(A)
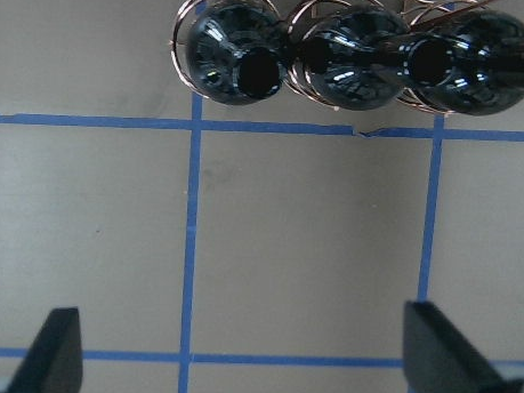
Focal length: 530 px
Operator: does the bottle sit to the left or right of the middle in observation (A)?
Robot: Right.
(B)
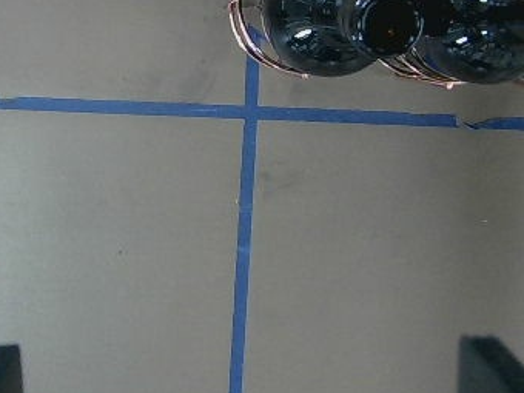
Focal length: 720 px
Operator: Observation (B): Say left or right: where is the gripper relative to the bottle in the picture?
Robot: Left.
